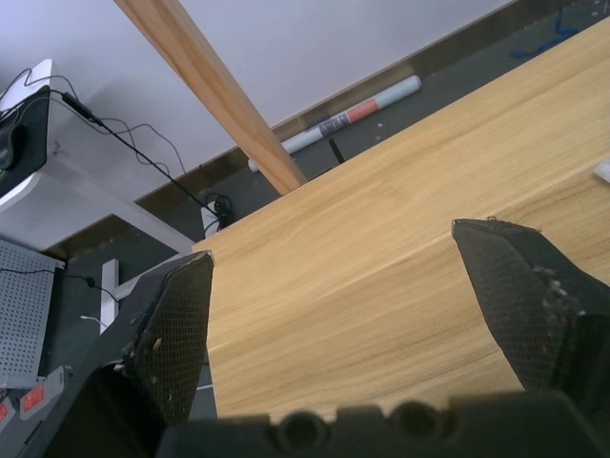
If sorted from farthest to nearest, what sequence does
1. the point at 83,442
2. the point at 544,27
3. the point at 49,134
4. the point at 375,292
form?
the point at 544,27 > the point at 49,134 > the point at 375,292 > the point at 83,442

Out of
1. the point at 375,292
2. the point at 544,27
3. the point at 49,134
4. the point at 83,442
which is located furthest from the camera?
the point at 544,27

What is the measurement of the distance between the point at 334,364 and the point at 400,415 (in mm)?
206

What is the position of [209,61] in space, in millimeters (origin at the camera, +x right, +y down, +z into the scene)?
(-72, -118, 272)

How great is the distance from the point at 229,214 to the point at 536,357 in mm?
1209

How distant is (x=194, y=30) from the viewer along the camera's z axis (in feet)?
0.88

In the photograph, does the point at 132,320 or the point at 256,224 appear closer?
the point at 132,320

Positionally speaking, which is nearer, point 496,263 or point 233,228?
point 496,263

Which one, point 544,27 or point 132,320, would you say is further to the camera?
point 544,27

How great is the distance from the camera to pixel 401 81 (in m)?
1.16

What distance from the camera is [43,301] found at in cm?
132.4

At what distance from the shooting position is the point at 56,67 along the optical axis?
36.85 inches

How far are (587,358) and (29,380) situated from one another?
5.174ft

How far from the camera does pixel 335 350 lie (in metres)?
0.26

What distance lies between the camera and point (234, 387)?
0.27 meters

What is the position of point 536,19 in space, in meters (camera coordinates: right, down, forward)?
(0.663, -0.601, 1.100)

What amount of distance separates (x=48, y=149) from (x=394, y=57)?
0.91 meters

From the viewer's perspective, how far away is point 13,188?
730 millimetres

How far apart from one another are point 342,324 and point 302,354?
3.5cm

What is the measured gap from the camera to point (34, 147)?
29.93 inches

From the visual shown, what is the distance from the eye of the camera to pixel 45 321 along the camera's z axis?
51.86 inches

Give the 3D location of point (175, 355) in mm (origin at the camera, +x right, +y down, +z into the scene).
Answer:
(-27, 26, 76)

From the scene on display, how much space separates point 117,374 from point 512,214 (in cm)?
25.3
